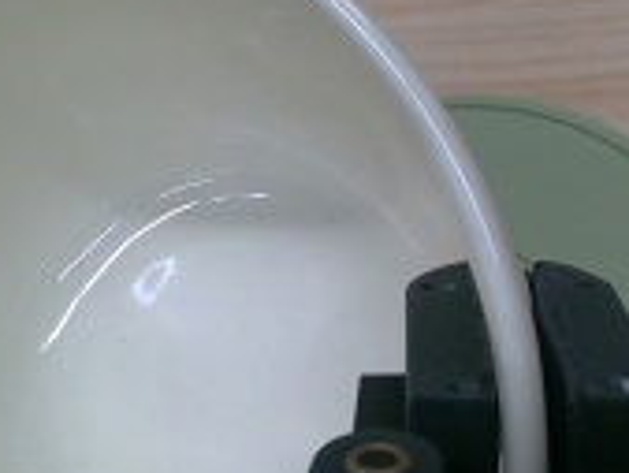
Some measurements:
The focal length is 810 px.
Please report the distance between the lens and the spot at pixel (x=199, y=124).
13 cm.
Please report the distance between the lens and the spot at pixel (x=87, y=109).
13 cm.
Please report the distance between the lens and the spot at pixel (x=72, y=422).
15 cm.
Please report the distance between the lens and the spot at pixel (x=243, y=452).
14 cm.
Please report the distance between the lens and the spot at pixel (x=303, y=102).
11 cm.
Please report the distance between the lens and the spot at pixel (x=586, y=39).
20 cm.
